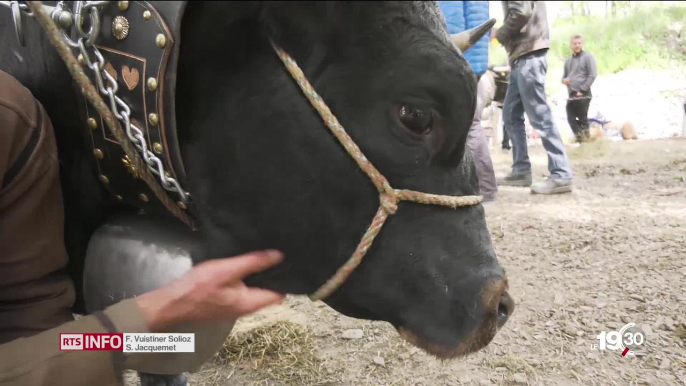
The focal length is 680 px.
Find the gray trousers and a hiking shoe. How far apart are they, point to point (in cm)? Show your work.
Gray trousers: pixel (537, 114), depth ~ 485.5 cm
Hiking shoe: pixel (551, 187), depth ~ 492.9 cm
Offset in the image plane ~ 53.0 cm
Depth offset = 492.9 - 485.5 = 7.4 cm
Straight-line distance = sqrt(offset in the image plane**2 + depth offset**2) = sqrt(53.0**2 + 7.4**2) = 53.5 cm
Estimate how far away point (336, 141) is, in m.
1.77
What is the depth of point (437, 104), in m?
1.76
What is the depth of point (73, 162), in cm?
197.4
